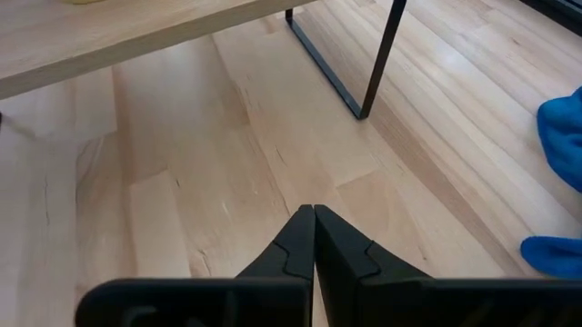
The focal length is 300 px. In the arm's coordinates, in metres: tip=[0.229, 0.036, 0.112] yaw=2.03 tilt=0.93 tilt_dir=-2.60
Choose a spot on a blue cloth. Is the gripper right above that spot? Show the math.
Blue cloth: pixel (562, 136)
Going straight down, the gripper lands at: (321, 286)
Gap right in the image ≈ 0.216 m
Gap up in the image ≈ 0.116 m
Image right, in the arm's axes = (cos(yaw), sin(yaw)) = (cos(2.03), sin(2.03)) = (-0.443, 0.896)
Image up, in the arm's axes = (-sin(yaw), cos(yaw)) = (-0.896, -0.443)
Move = gap right · image right + gap up · image up = 0.216 · (-0.443, 0.896) + 0.116 · (-0.896, -0.443) = (-0.200, 0.142) m
Goal = tip + move = (0.229, 0.036) + (-0.200, 0.142) = (0.029, 0.178) m
Distance to move = √((-0.200)² + 0.142²) = 0.245 m
Lined up (within 0.02 m)? 0.245 ≥ 0.02, so no
